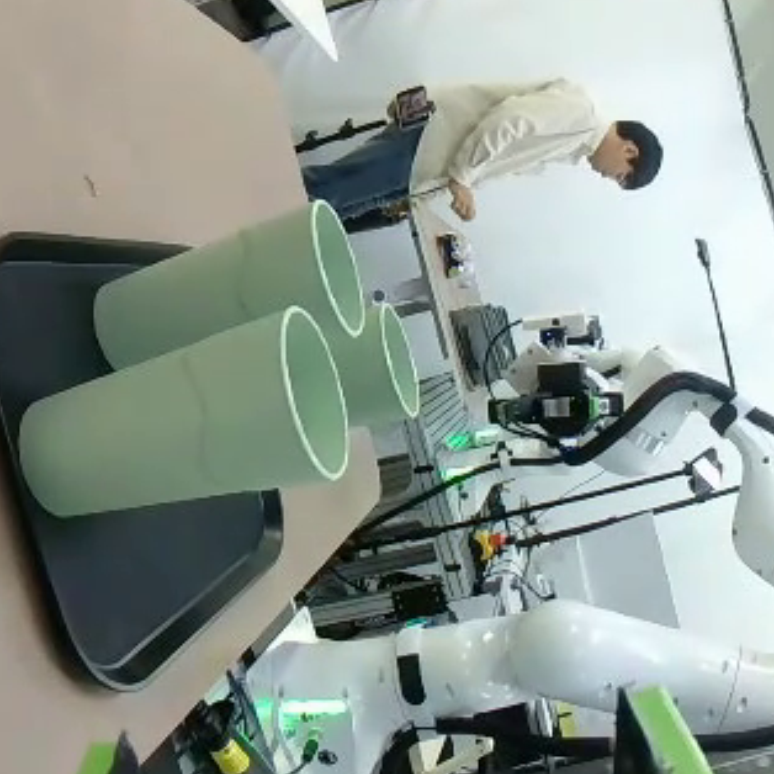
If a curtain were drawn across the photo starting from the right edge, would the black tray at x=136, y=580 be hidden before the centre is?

no

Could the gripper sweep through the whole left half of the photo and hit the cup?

yes

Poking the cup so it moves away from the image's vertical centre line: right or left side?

right

